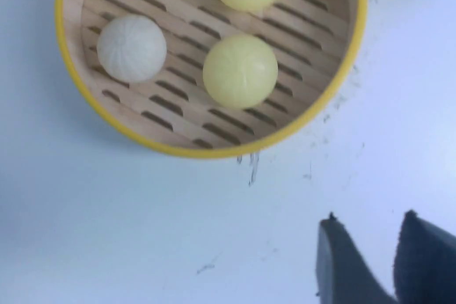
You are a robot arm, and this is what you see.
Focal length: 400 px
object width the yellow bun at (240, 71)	53 mm
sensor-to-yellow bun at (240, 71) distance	277 mm
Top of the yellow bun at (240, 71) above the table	64 mm
